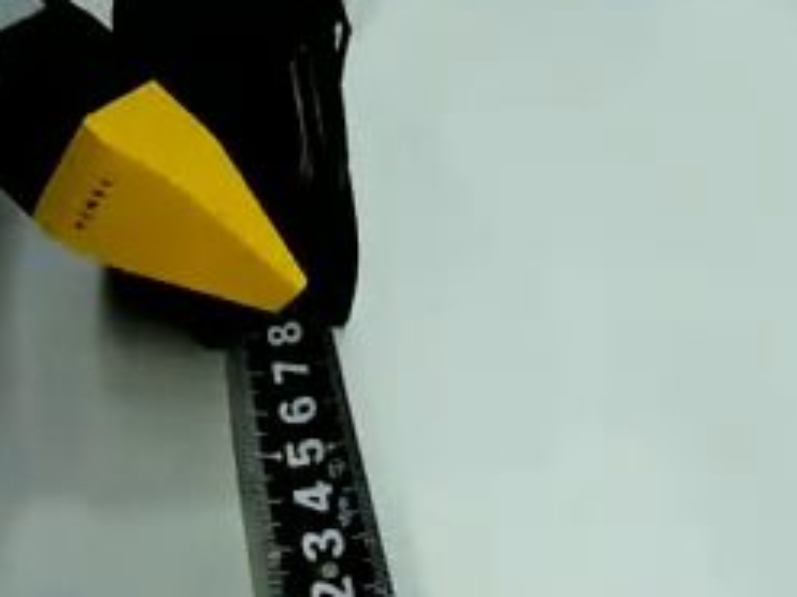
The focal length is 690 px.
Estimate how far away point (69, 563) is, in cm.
14.4
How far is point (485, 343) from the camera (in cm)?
16.9
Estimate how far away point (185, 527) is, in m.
0.148
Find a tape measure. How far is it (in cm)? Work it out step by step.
Location: (321, 559)
Endpoints: (250, 528), (369, 500)
Size in the image = √((369 − 250)² + (528 − 500)²) = 122 px
Physical size ≈ 2.2 cm
Distance from the camera = focal length × physical size ÷ size in the image = 690 × 2.2 ÷ 122 = 12.4 cm
